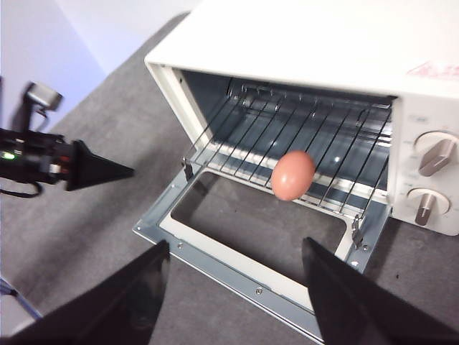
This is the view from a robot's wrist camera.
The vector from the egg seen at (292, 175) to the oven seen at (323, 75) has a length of 11.7 cm.
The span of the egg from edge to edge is 4.4 cm.
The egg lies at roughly 35.4 cm from the camera.
